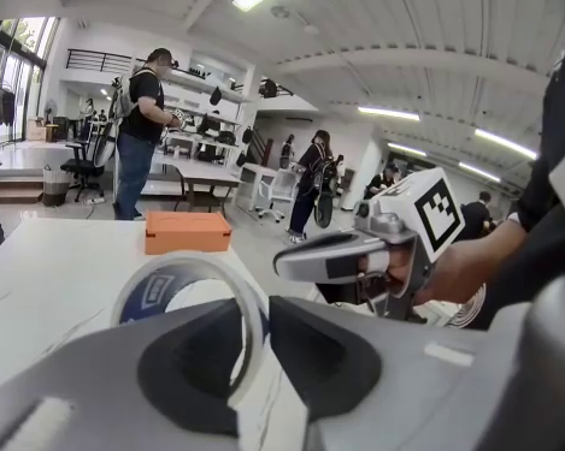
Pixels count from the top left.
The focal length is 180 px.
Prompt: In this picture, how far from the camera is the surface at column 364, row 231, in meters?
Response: 0.21

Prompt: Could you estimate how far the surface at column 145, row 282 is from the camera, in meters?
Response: 0.10

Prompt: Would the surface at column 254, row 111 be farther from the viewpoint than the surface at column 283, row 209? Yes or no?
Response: no

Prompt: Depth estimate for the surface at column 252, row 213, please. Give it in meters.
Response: 3.08

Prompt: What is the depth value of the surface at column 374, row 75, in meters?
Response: 2.40

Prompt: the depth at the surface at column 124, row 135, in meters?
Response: 0.93

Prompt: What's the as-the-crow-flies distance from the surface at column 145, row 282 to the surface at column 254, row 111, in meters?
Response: 3.44

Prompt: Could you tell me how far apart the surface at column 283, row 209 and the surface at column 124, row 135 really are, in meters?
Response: 2.97

